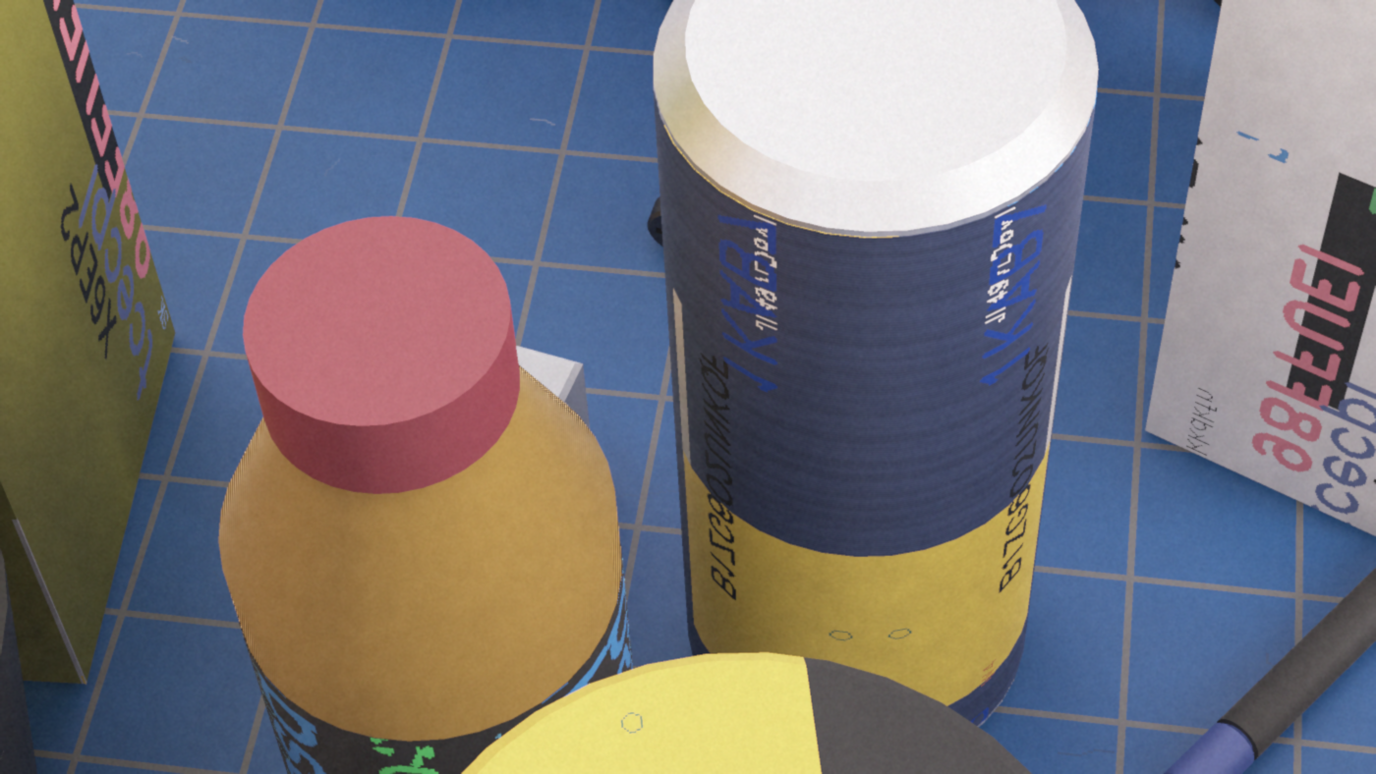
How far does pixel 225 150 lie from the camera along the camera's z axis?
19.07 inches

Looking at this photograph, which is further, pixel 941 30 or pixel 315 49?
pixel 315 49

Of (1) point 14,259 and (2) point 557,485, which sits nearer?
(2) point 557,485

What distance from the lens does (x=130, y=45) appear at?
0.50m

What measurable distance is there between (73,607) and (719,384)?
0.13 meters

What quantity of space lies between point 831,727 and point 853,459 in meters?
0.10

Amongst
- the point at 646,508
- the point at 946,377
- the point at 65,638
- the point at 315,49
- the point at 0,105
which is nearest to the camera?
the point at 946,377

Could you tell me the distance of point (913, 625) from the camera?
0.37 m

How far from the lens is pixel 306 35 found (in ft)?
1.65

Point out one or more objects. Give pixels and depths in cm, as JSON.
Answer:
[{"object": "can", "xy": [869, 321], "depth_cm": 31.0}]

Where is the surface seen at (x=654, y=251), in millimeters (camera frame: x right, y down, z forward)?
(-6, -24, 466)

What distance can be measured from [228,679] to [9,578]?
42 millimetres

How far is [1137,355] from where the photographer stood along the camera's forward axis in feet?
1.47

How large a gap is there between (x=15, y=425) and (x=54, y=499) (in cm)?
2.2

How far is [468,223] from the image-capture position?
1.547 feet

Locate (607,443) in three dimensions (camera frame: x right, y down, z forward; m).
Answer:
(-0.013, 0.009, 0.441)

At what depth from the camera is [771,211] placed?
30.0 centimetres

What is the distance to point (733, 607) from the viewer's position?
1.231 ft
